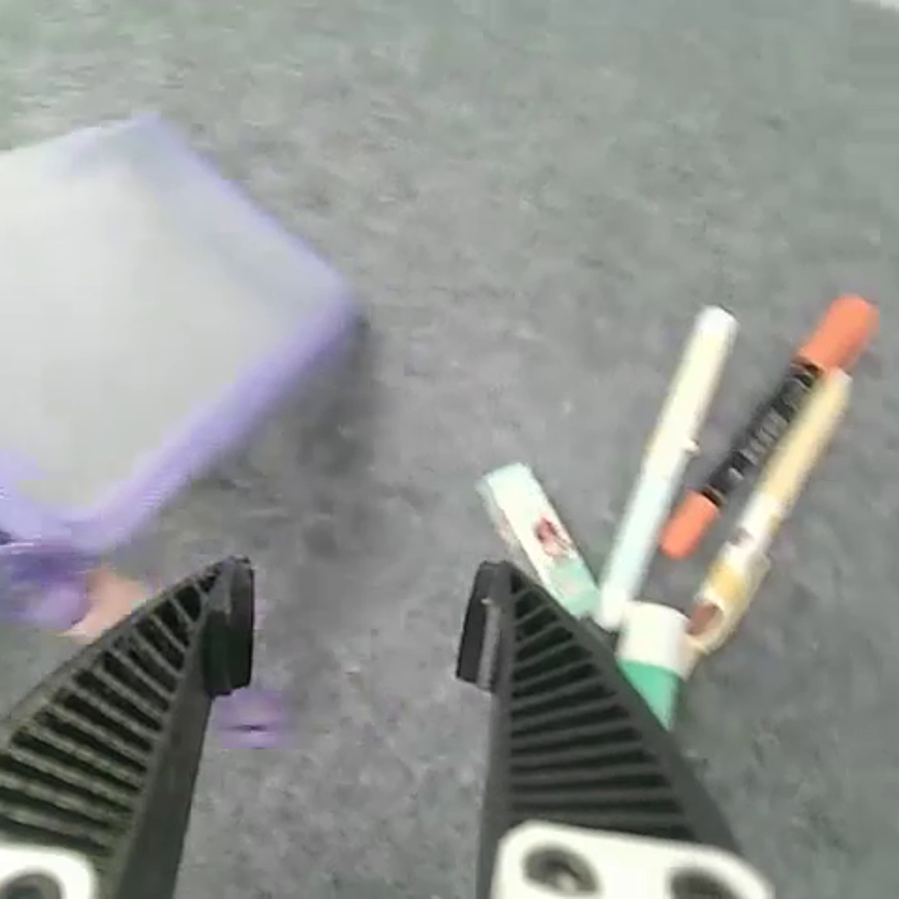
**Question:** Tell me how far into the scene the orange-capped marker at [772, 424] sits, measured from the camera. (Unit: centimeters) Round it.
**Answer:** Maybe 34 cm.

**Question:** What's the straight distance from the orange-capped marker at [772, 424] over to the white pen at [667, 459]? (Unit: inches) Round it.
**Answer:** Straight line: 2 in.

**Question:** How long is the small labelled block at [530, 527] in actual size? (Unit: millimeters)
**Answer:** That's around 63 mm.

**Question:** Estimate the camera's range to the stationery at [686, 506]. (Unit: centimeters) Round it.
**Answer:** 33 cm.

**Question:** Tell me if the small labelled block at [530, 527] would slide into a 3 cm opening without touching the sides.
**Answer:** yep

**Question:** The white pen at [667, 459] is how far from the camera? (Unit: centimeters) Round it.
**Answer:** Approximately 33 cm.

